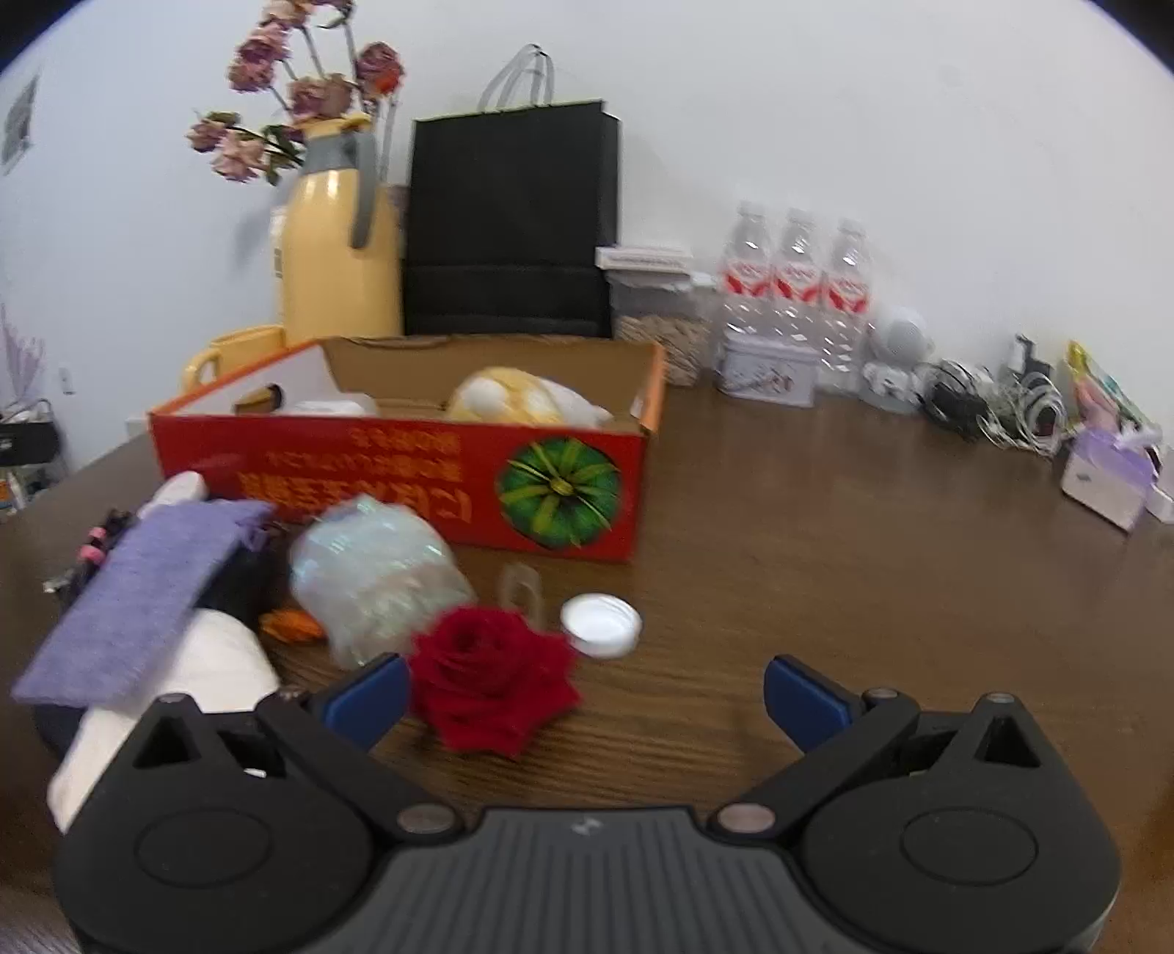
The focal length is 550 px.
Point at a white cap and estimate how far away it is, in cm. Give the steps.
Position in the image: (601, 624)
Edges: (562, 625), (640, 625)
Span in the image = 640 - 562 = 78 px
True span ≈ 3.2 cm
Distance from the camera = focal length × true span / span in the image = 550 × 3.2 / 78 = 22.6 cm
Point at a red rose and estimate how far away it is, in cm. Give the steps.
Position in the image: (486, 677)
Edges: (439, 619), (537, 728)
Span in the image = √((537 - 439)² + (728 - 619)²) = 147 px
True span ≈ 4.8 cm
Distance from the camera = focal length × true span / span in the image = 550 × 4.8 / 147 = 18.0 cm
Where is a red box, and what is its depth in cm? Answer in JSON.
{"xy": [560, 492], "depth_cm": 25.7}
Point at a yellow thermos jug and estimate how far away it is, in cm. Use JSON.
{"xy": [340, 236], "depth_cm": 46.0}
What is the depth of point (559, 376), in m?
0.457
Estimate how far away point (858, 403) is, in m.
0.598
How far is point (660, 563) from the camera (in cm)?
28.0
